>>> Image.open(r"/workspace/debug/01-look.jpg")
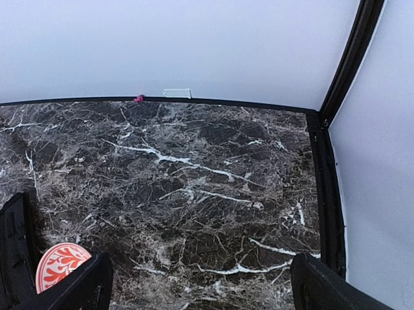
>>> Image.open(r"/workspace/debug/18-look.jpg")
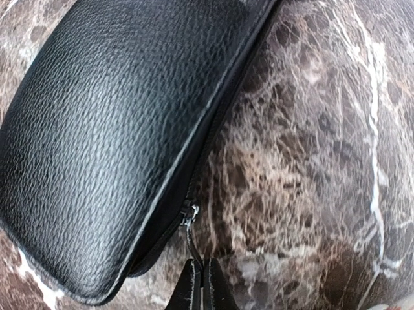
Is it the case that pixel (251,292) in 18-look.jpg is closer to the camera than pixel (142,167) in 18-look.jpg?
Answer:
no
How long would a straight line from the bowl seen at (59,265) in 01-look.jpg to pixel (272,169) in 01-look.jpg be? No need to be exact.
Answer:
approx. 374mm
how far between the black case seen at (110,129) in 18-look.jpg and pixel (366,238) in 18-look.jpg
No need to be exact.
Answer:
approx. 145mm
